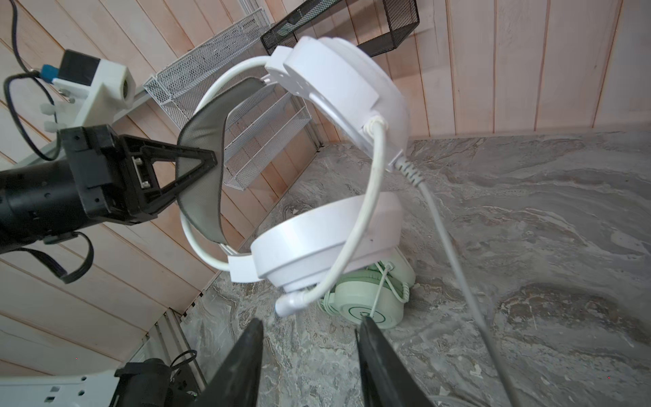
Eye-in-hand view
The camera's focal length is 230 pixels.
| lateral move to align with the mint-green headphones | Right by 3.2 inches |
| forward TCP travel left to the mint-green headphones | 5.7 inches |
